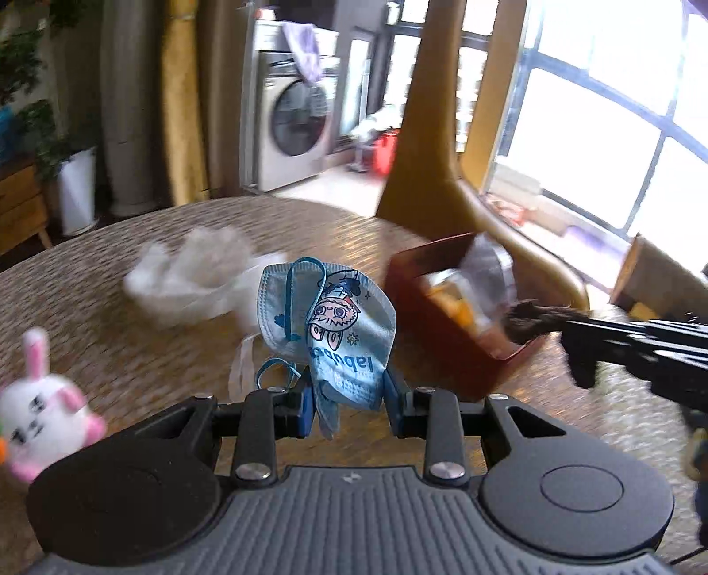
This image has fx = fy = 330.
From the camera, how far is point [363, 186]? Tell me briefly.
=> Depth: 2.15 meters.
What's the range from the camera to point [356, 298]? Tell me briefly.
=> Somewhere near 0.15 meters.
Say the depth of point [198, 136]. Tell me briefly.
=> Roughly 1.28 meters.
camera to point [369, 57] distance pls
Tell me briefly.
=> About 2.05 meters.
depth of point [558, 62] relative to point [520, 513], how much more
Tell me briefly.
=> 1.44 meters more distance.
